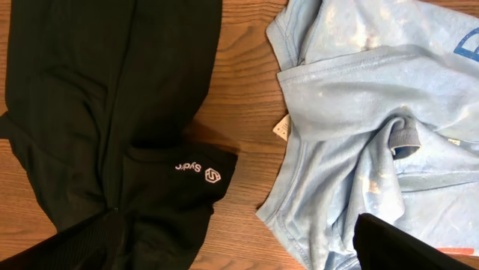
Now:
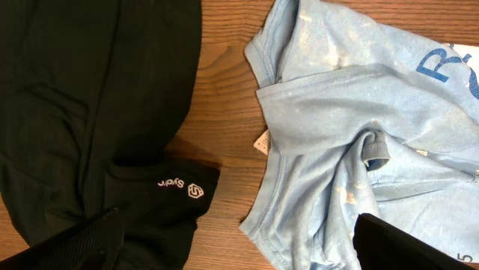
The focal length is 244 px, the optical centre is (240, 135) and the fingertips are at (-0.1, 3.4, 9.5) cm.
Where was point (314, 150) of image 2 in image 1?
[337, 136]
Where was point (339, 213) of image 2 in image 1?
[361, 202]
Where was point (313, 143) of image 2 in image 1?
[336, 129]
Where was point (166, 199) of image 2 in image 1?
[183, 182]
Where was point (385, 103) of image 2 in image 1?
[417, 86]
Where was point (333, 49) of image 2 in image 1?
[361, 29]
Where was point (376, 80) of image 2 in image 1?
[408, 62]
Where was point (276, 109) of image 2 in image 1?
[298, 93]
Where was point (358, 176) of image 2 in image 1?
[383, 165]
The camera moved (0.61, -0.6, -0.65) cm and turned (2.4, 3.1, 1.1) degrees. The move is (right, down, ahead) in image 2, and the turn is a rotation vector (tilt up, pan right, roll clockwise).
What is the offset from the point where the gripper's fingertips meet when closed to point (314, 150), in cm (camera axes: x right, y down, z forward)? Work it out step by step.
Same point in image 1: (337, 136)
Lens distortion: small
With the camera's turn undone = (337, 136) rotated by (-2.4, -3.1, -1.1) degrees = (322, 144)
Parallax in x = 322 - 314 = 8 px, too small to triangulate
Depth by eye ≈ 24.6 cm
Right of the camera = (x - centre x) · depth / focal length = (314 - 240) · 24.6 / 244 = 7.5 cm
Down from the camera = (y - centre y) · depth / focal length = (150 - 135) · 24.6 / 244 = 1.5 cm
From the fingertips = (right, down, depth) - fingertips = (7.5, 1.5, 24.6) - (-0.1, 3.4, 9.5) = (7.6, -1.9, 15.1) cm
If I closed now, would that point be between the fingertips? no
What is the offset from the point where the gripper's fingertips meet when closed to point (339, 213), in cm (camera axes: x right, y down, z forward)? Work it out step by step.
Same point in image 1: (361, 202)
Lens distortion: small
With the camera's turn undone = (361, 202) rotated by (-2.4, -3.1, -1.1) degrees = (348, 209)
Parallax in x = 348 - 339 = 9 px, too small to triangulate
Depth by eye ≈ 25.4 cm
Right of the camera = (x - centre x) · depth / focal length = (339 - 240) · 25.4 / 244 = 10.3 cm
Down from the camera = (y - centre y) · depth / focal length = (213 - 135) · 25.4 / 244 = 8.1 cm
From the fingertips = (right, down, depth) - fingertips = (10.3, 8.1, 25.4) - (-0.1, 3.4, 9.5) = (10.4, 4.7, 15.9) cm
If I closed now, would that point be between the fingertips? no
